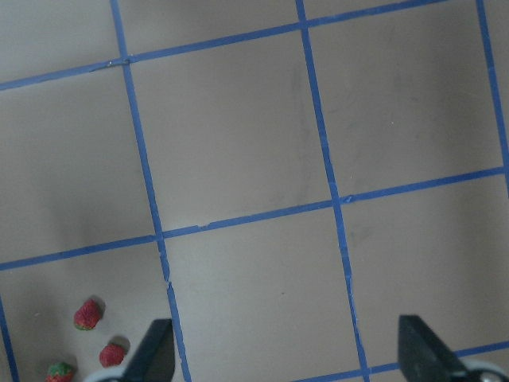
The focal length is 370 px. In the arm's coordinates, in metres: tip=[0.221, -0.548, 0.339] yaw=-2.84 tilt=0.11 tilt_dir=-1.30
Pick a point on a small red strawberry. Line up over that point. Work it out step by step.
Small red strawberry: at (89, 314)
Where the gripper would land: (267, 236)
Error right in the image ≈ -0.234 m
Error up in the image ≈ -0.095 m
Image right, in the arm's axes = (cos(yaw), sin(yaw)) = (cos(-2.84), sin(-2.84)) = (-0.955, -0.297)
Image up, in the arm's axes = (-sin(yaw), cos(yaw)) = (0.297, -0.955)
Move = error right × image right + error up × image up = -0.234 × (-0.955, -0.297) + (-0.095) × (0.297, -0.955) = (0.195, 0.160) m
Goal = tip + move = (0.221, -0.548) + (0.195, 0.160) = (0.416, -0.388) m
Length of the move = √(0.195² + 0.160²) = 0.252 m
Already lined up (within 0.02 m)? 0.252 ≥ 0.02, so no
